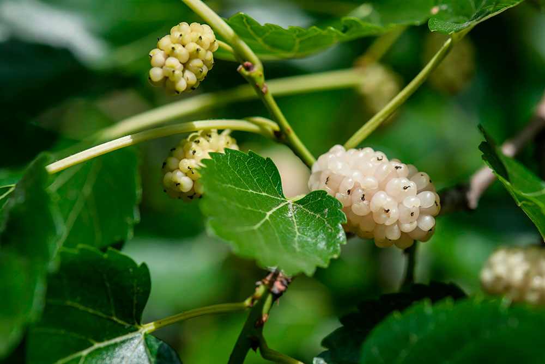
Looking at the green stem at [229, 99] and the serrated green leaf at [298, 35], the one further back is the green stem.
Physically, the ripe white mulberry at [378, 195] is about 0.8 in in length.
Side to side, the width of the ripe white mulberry at [378, 195] is about 0.5 in.
Edge to edge, the green stem at [229, 99] spans 0.1 in.
The estimated depth of the ripe white mulberry at [378, 195] from the camera is 4.3 in.
